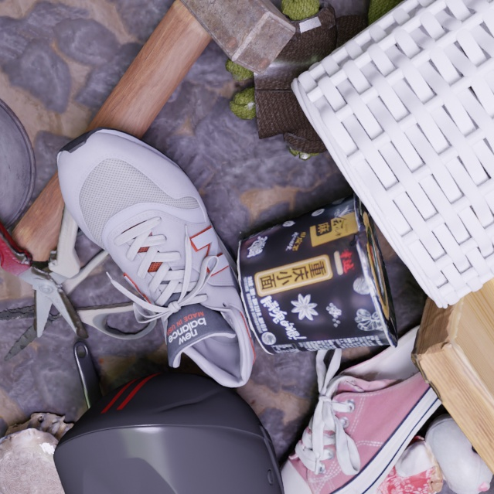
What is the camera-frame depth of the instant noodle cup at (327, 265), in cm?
60.3
